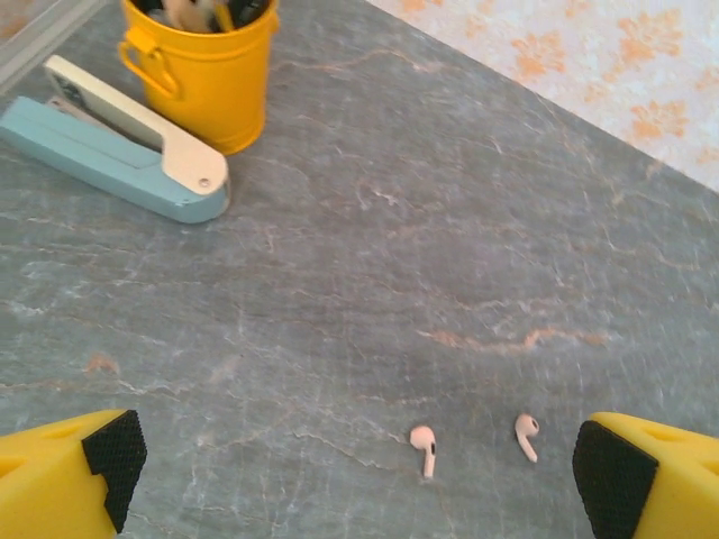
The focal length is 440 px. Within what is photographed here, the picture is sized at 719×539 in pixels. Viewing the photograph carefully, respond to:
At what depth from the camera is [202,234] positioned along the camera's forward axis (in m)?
0.326

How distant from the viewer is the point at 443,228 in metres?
0.381

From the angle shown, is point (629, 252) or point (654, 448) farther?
point (629, 252)

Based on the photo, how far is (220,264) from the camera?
32.1 centimetres

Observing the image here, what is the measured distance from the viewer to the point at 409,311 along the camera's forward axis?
344 mm

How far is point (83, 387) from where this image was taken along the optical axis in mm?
270

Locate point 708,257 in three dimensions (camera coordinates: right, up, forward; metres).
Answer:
(0.365, 0.013, 0.451)

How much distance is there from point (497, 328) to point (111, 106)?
0.330 meters

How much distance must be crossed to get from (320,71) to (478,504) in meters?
0.385

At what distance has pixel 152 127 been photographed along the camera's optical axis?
11.92 inches

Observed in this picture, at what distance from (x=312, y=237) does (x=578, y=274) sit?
0.798 ft

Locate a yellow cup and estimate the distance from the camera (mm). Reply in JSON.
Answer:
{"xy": [207, 66], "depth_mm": 268}

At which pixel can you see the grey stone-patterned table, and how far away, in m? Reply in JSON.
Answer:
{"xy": [449, 226], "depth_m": 0.384}

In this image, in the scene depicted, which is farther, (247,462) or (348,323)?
(348,323)

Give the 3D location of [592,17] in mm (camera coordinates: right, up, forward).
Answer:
(219, 233, 402)

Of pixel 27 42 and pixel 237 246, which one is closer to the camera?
pixel 237 246

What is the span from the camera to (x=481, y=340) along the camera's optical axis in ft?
1.148

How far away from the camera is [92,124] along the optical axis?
0.308 metres

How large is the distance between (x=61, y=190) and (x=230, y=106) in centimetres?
13.5
